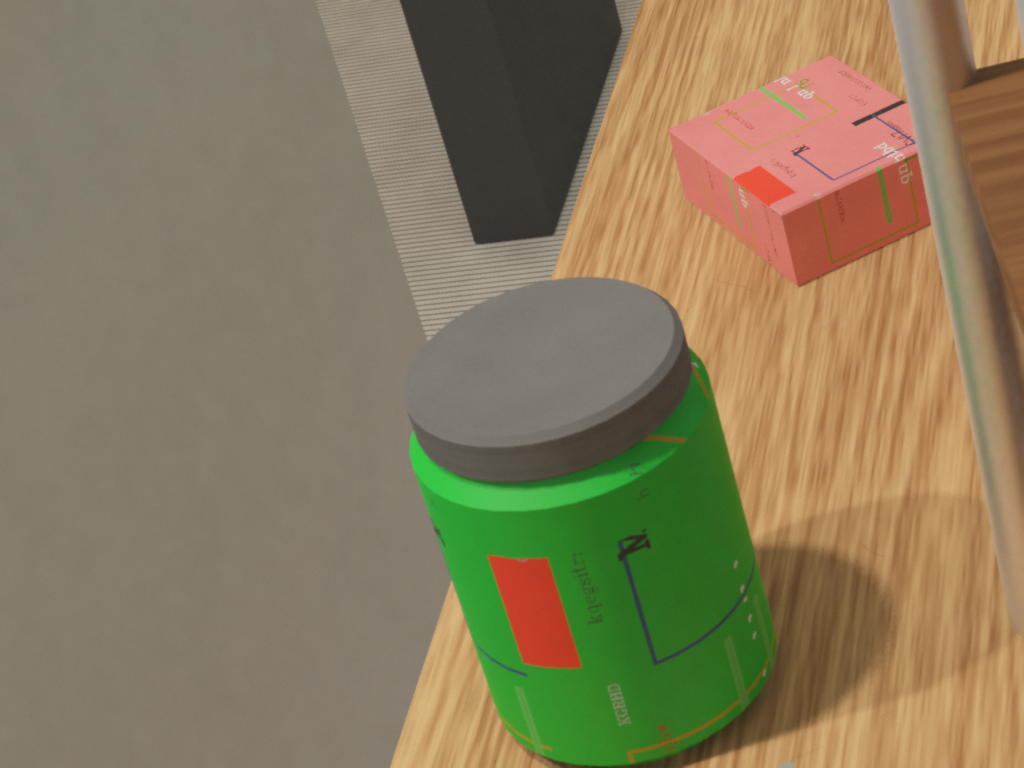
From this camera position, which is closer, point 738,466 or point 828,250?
point 738,466

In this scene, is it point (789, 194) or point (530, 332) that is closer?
point (530, 332)

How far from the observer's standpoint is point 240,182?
1.42m

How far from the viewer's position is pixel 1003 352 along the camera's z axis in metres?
0.66

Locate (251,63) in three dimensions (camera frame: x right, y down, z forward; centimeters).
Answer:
(-14.8, -18.2, 145.4)

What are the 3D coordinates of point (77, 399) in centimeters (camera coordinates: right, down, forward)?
(-20.5, 0.7, 121.3)

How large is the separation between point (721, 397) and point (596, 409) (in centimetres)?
20.2

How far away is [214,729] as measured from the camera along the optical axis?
1.32 meters

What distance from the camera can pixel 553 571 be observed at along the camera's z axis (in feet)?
2.17

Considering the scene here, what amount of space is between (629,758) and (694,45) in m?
0.43

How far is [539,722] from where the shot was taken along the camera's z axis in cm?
70.1

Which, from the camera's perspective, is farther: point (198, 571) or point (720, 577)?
point (198, 571)

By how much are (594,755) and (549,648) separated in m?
0.04

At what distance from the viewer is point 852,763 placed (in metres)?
0.69

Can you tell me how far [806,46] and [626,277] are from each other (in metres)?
0.17

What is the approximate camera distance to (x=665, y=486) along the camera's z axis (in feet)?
2.16

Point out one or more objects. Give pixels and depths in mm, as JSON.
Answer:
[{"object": "jar", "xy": [590, 520], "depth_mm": 654}]

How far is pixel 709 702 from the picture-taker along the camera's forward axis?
695 millimetres
